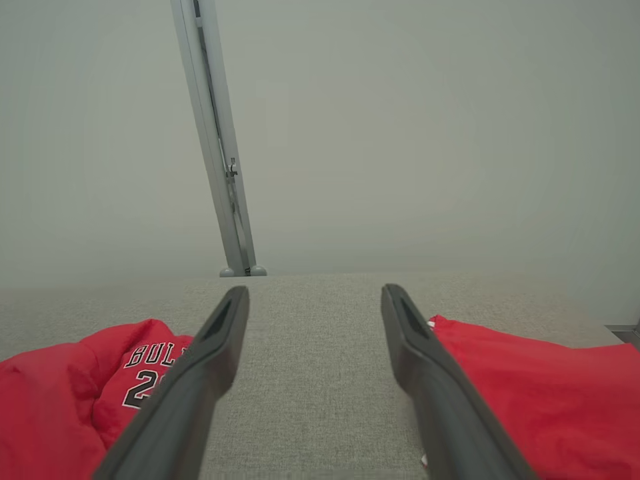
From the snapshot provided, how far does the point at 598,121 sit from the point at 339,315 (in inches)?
24.90

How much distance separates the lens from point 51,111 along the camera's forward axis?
68.2 cm

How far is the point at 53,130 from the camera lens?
0.70 meters

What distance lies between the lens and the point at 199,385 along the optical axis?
0.07m

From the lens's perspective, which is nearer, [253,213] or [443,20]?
[443,20]

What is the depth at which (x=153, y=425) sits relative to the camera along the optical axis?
5.7cm

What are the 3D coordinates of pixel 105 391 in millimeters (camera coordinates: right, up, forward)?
(-161, -113, 230)

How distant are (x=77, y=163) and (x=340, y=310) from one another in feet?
2.30

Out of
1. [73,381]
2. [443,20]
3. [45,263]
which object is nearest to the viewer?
[73,381]

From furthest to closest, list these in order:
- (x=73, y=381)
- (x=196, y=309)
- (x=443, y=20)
(x=443, y=20) > (x=196, y=309) > (x=73, y=381)

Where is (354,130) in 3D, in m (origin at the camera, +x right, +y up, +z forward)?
(0.066, 0.215, 0.673)

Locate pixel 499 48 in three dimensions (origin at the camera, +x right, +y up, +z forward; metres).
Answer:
(0.311, 0.334, 0.600)

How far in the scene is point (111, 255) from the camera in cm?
81.0

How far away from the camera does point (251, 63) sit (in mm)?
641

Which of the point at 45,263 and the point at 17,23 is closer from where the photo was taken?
the point at 17,23

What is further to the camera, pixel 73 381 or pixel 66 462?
pixel 73 381

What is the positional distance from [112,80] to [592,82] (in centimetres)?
89.8

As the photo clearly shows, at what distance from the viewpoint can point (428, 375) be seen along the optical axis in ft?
0.23

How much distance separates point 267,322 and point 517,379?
249 mm

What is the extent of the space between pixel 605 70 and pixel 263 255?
29.79 inches

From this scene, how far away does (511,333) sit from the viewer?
34.7cm

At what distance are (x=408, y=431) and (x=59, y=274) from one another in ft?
3.21

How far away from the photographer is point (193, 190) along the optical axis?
734 millimetres
